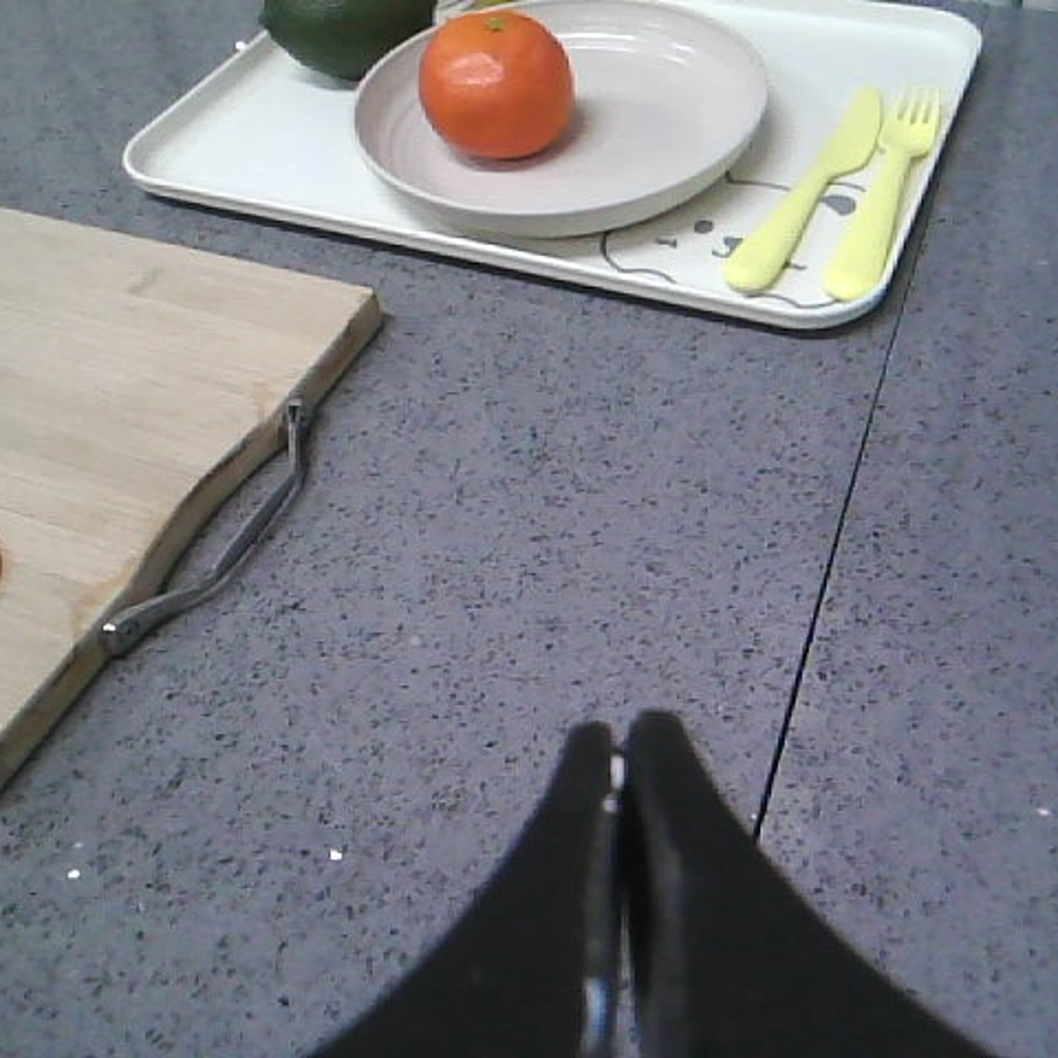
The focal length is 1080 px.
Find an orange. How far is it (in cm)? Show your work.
Position in the image: (494, 76)
Endpoints: (419, 83), (571, 83)
Apparent span = 571 - 419 = 152 px
Actual span ~ 6.9 cm
Depth = focal length * actual span / apparent span = 1080 * 6.9 / 152 = 49.0 cm
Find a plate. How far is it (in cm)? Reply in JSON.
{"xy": [671, 87], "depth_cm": 56.3}
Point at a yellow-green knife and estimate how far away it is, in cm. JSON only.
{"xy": [752, 265], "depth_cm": 45.4}
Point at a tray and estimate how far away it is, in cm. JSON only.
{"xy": [258, 142], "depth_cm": 55.2}
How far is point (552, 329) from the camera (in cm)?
45.0
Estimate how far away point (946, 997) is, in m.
0.272
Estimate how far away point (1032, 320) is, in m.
0.436
